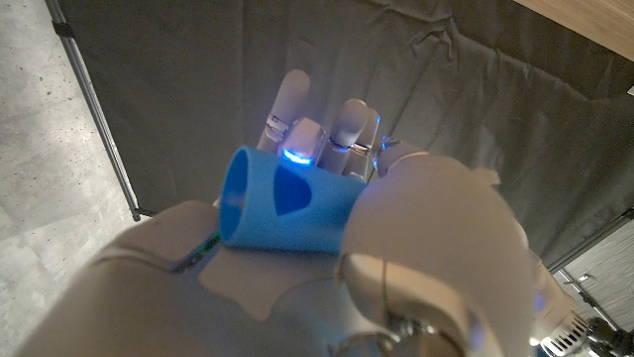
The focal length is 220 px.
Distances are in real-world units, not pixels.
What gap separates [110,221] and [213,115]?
2.238 feet

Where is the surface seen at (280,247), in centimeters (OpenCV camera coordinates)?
(-1.3, 1.8, 7.2)

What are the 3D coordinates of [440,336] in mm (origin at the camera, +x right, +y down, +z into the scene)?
(27, 31, 49)

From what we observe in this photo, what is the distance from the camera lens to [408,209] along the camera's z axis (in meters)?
0.058

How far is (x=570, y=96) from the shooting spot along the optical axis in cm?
48.1

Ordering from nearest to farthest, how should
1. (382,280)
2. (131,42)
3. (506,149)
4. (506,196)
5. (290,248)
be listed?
(382,280) → (290,248) → (131,42) → (506,149) → (506,196)

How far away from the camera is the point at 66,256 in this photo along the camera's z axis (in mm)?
707

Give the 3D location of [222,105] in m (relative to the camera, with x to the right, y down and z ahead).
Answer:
(-0.248, -0.187, 0.553)

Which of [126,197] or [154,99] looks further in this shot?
[126,197]

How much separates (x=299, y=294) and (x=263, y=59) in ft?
1.719

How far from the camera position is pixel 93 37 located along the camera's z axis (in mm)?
488

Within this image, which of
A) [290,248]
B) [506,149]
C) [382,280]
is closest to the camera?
[382,280]

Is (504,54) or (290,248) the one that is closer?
(290,248)

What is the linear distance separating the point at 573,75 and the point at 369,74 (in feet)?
1.381

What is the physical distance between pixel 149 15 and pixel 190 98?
0.521ft

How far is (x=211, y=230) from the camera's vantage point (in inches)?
2.77

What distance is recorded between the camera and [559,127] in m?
0.520

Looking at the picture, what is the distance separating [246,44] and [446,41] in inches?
16.19

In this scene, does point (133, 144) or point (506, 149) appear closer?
point (506, 149)

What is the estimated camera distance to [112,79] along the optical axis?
540 millimetres

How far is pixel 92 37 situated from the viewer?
0.488m

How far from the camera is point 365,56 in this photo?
1.524ft

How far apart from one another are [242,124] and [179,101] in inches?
6.25
